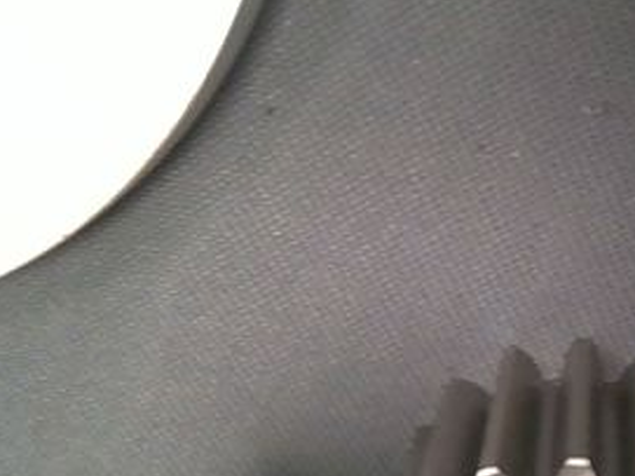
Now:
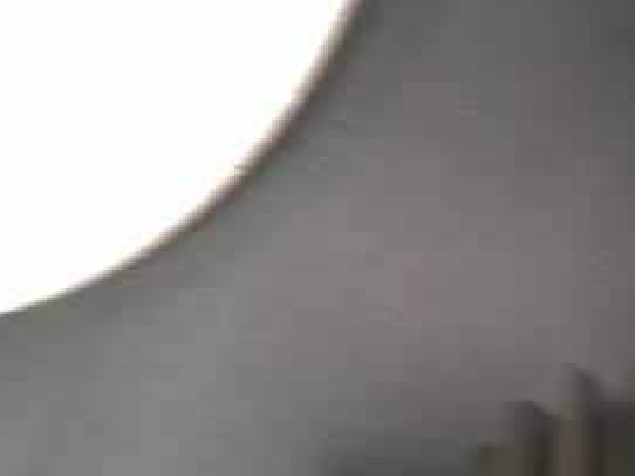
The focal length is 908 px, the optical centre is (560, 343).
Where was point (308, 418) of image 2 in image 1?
[248, 403]
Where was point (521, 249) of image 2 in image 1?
[450, 228]
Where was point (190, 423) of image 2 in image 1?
[133, 410]
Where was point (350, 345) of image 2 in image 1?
[286, 329]
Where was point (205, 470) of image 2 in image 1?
[150, 456]
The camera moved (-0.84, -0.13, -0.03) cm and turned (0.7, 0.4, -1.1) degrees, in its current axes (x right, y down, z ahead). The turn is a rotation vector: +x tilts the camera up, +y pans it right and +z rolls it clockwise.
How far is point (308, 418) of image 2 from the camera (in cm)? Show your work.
Match in image 1: (248, 403)
Lens distortion: small
Corrected for the turn = (248, 403) rotated by (-0.7, -0.4, 1.1) degrees = (239, 408)
Disparity in x = 239 − 308 = -69 px
Pixels from centre = 239 − 560 = -321 px
Depth = (focal length × move right − pixels from centre × move ahead) ÷ disparity = (908 × (-0.84) − (-321) × (-0.03)) ÷ (-69) = (-762.72 − 9.63) ÷ (-69) = -772.35 ÷ (-69) = 11.2 cm
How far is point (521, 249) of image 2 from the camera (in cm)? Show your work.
Match in image 1: (450, 228)
Lens distortion: small
Corrected for the turn = (450, 228) rotated by (-0.7, -0.4, 1.1) degrees = (446, 237)
Disparity in x = 446 − 521 = -75 px
Pixels from centre = 446 − 560 = -114 px
Depth = (focal length × move right − pixels from centre × move ahead) ÷ disparity = (908 × (-0.84) − (-114) × (-0.03)) ÷ (-75) = (-762.72 − 3.42) ÷ (-75) = -766.14 ÷ (-75) = 10.2 cm
